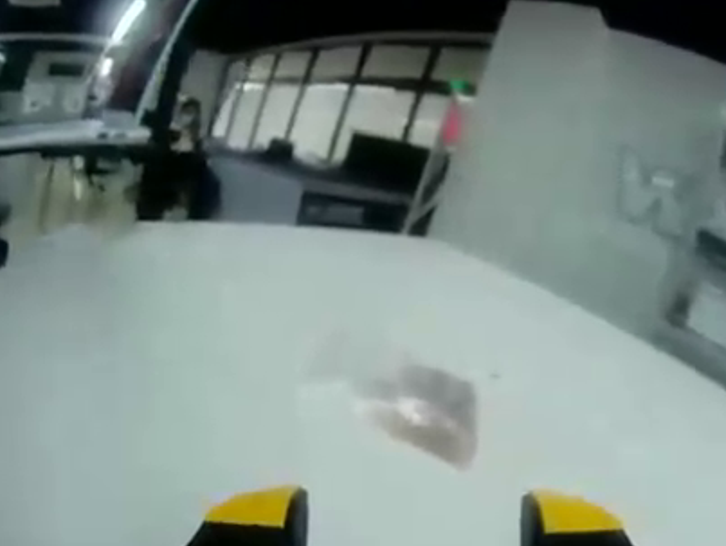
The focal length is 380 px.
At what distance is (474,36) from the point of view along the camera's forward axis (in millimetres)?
3072

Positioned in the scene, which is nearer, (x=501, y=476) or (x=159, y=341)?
(x=501, y=476)

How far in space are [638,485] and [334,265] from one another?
0.462 metres

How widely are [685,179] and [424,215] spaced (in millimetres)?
1913

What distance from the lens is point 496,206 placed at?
8.652 feet

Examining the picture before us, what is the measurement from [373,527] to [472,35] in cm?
394.1

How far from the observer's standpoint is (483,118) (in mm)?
2605

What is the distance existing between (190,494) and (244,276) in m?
0.296

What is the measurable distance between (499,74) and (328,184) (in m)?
1.589

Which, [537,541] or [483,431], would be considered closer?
[537,541]

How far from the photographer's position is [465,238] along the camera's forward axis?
2782mm

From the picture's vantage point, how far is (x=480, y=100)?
2601 mm

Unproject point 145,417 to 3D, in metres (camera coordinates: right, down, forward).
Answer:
(-0.126, 0.076, 0.180)

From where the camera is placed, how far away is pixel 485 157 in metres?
2.639

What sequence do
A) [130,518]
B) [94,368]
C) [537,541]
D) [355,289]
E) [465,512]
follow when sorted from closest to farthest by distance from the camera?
[537,541], [130,518], [465,512], [94,368], [355,289]

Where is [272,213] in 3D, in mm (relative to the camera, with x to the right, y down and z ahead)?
(-535, -358, 2212)

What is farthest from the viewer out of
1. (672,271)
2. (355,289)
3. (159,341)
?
(672,271)

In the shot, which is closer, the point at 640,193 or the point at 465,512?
the point at 465,512

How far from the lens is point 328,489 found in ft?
0.568

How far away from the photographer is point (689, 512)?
18.1 cm

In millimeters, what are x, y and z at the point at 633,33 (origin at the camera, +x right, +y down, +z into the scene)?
(1861, -1857, 1855)

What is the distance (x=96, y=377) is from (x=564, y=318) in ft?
2.427

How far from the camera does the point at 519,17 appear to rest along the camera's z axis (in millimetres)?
2326
